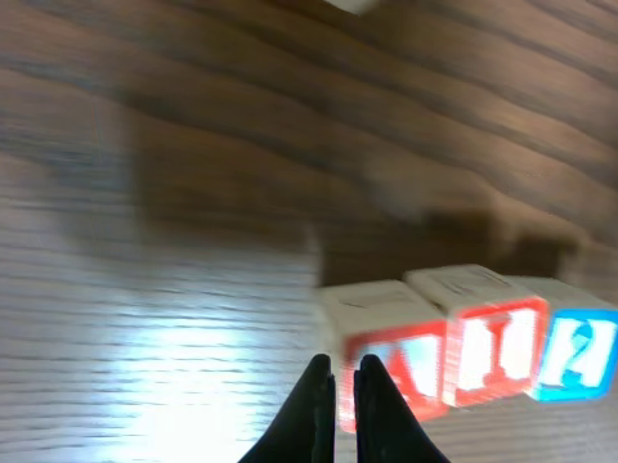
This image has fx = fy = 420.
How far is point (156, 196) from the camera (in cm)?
10.8
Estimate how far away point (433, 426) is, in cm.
15.5
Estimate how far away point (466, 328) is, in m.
0.110
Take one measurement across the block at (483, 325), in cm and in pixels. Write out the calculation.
Physical size ≈ 4.1 cm
Endpoints: (469, 265), (501, 396)
Size in pixels = sqrt((501 - 469)^2 + (396 - 265)^2) = 135 px
